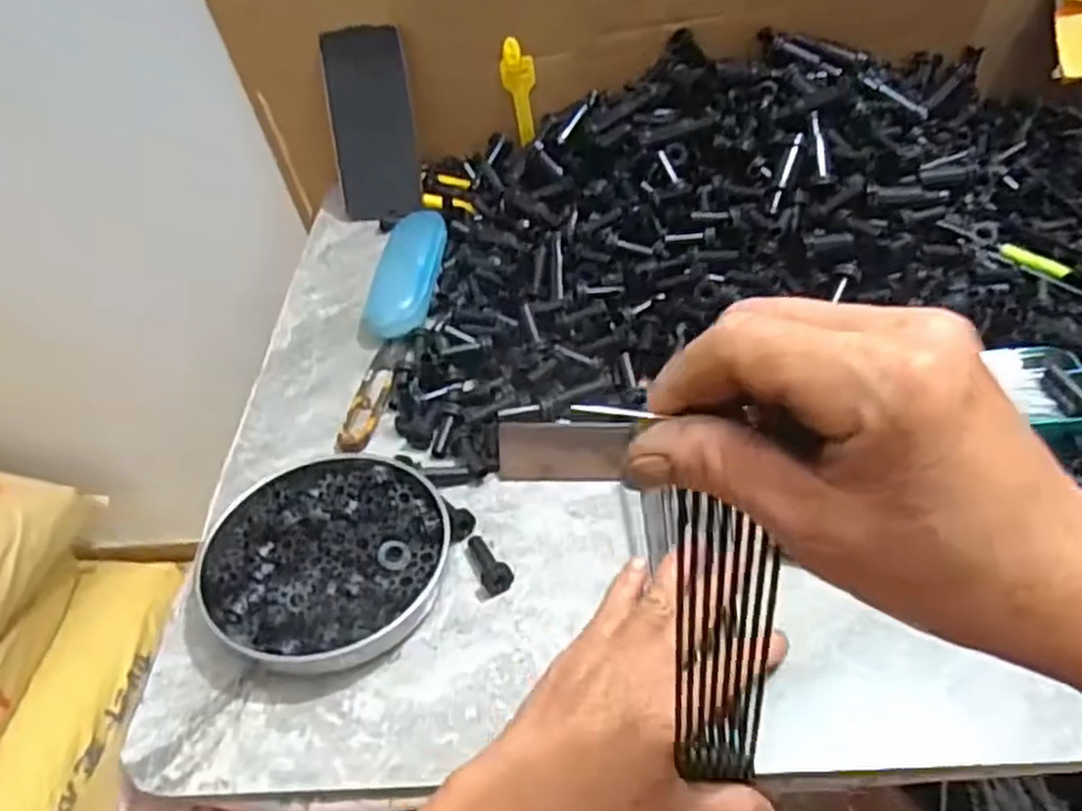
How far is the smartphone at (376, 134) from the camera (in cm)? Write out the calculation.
Opposite edges: (358, 26), (386, 220)
True span across the line of sight ≈ 18.4 cm
Span in pixels = √((386 - 358)² + (220 - 26)²) = 196 px
Focal length ≈ 760 px
Depth = focal length · true span / span in pixels = 760 · 18.4 / 196 = 71.3 cm
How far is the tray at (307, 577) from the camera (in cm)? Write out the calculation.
Opposite edges: (199, 559), (447, 559)
True span across the line of sight ≈ 14.4 cm
Span in pixels = 447 - 199 = 248 px
Depth = focal length · true span / span in pixels = 760 · 14.4 / 248 = 44.1 cm
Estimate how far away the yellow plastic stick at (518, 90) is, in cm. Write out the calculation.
Opposite edges: (520, 44), (520, 142)
True span across the line of sight ≈ 9.5 cm
Span in pixels = 142 - 44 = 98 px
Depth = focal length · true span / span in pixels = 760 · 9.5 / 98 = 73.7 cm
